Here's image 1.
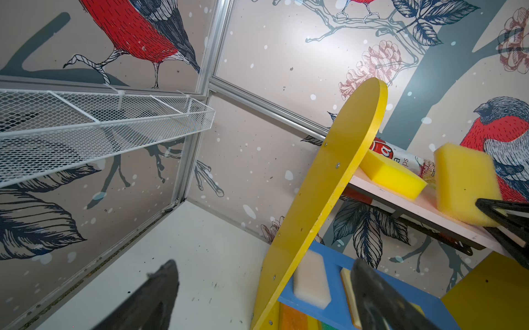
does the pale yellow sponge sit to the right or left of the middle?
right
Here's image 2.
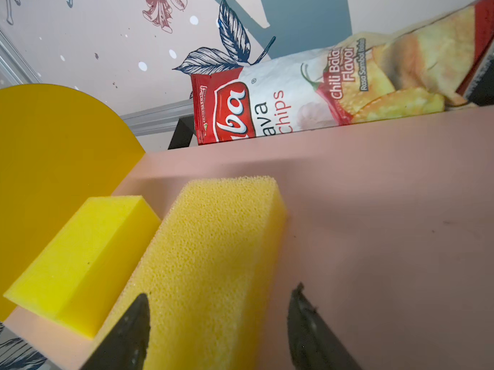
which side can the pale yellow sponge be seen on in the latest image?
left
